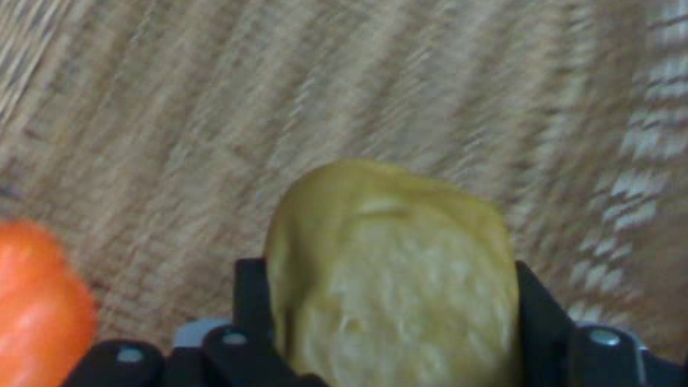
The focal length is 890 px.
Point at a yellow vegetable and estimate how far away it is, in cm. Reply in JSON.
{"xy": [394, 272], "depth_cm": 15.7}
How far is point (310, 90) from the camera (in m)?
0.302
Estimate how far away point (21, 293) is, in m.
0.248
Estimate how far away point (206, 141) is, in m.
0.302
